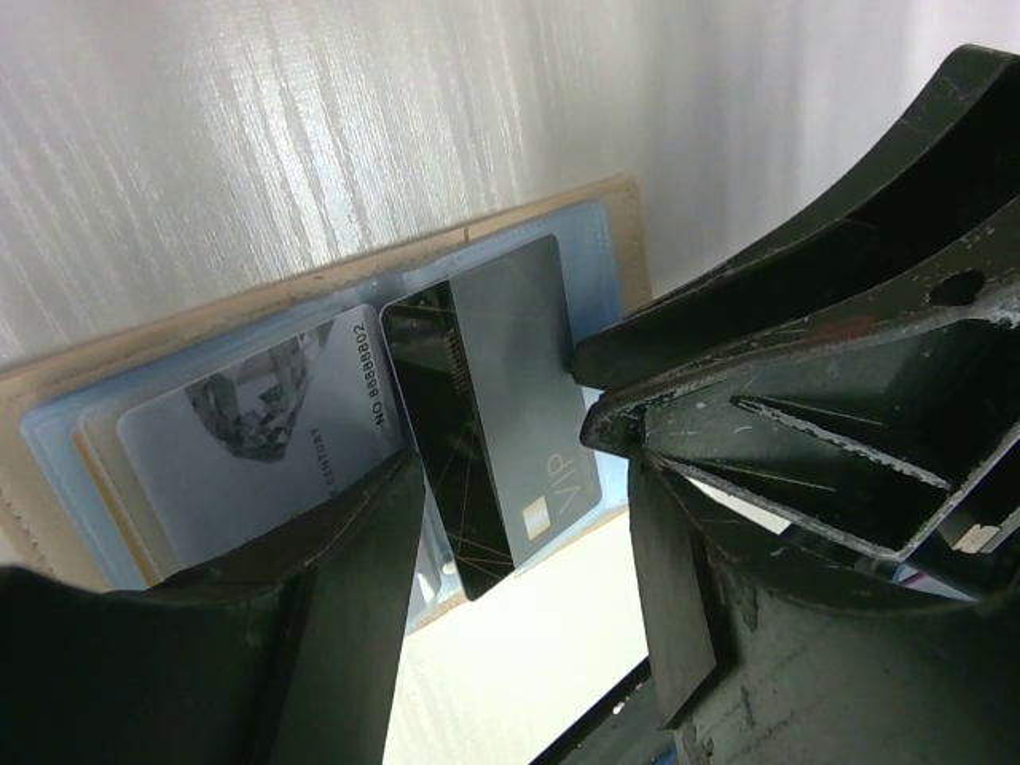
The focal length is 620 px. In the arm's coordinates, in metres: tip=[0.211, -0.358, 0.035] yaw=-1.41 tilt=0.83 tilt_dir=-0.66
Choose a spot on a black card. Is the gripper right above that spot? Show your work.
Black card: pixel (439, 448)
Going straight down, the gripper lands at: (484, 442)
Gap right in the image ~ -0.015 m
Gap up in the image ~ 0.003 m
Image right, in the arm's axes = (cos(yaw), sin(yaw)) = (cos(-1.41), sin(-1.41)) = (0.160, -0.987)
Image up, in the arm's axes = (-sin(yaw), cos(yaw)) = (0.987, 0.160)
Move = gap right * image right + gap up * image up = -0.015 * (0.160, -0.987) + 0.003 * (0.987, 0.160) = (0.001, 0.015) m
Goal = tip + move = (0.211, -0.358) + (0.001, 0.015) = (0.212, -0.343) m
Length of the move = sqrt(0.001**2 + 0.015**2) = 0.015 m
Lined up (within 0.02 m)? 0.015 < 0.02, so yes
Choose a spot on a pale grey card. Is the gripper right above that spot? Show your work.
Pale grey card: pixel (241, 439)
Going straight down, the gripper lands at: (484, 442)
Gap right in the image ~ -0.058 m
Gap up in the image ~ 0.017 m
Image right, in the arm's axes = (cos(yaw), sin(yaw)) = (cos(-1.41), sin(-1.41)) = (0.160, -0.987)
Image up, in the arm's axes = (-sin(yaw), cos(yaw)) = (0.987, 0.160)
Move = gap right * image right + gap up * image up = -0.058 * (0.160, -0.987) + 0.017 * (0.987, 0.160) = (0.007, 0.060) m
Goal = tip + move = (0.211, -0.358) + (0.007, 0.060) = (0.218, -0.298) m
Length of the move = sqrt(0.007**2 + 0.060**2) = 0.060 m
Lined up (within 0.02 m)? 0.060 >= 0.02, so no
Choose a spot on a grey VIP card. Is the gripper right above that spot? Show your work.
Grey VIP card: pixel (526, 400)
Going straight down, the gripper lands at: (484, 442)
Gap right in the image ~ 0.014 m
Gap up in the image ~ 0.008 m
Image right, in the arm's axes = (cos(yaw), sin(yaw)) = (cos(-1.41), sin(-1.41)) = (0.160, -0.987)
Image up, in the arm's axes = (-sin(yaw), cos(yaw)) = (0.987, 0.160)
Move = gap right * image right + gap up * image up = 0.014 * (0.160, -0.987) + 0.008 * (0.987, 0.160) = (0.010, -0.013) m
Goal = tip + move = (0.211, -0.358) + (0.010, -0.013) = (0.221, -0.371) m
Length of the move = sqrt(0.010**2 + (-0.013)**2) = 0.016 m
Lined up (within 0.02 m)? 0.016 < 0.02, so yes
